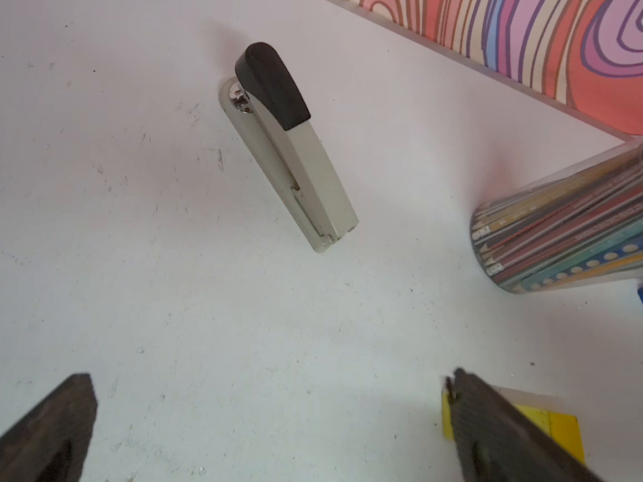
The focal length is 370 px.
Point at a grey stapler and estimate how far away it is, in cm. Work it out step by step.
Position in the image: (261, 98)
Endpoints: (238, 60), (343, 235)
Span in pixels = √((343 − 238)² + (235 − 60)²) = 204 px
Real span ≈ 13.7 cm
Depth = focal length × real span / span in pixels = 370 × 13.7 / 204 = 24.8 cm
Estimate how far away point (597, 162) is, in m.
0.259
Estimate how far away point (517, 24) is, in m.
0.414
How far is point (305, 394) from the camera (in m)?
0.248
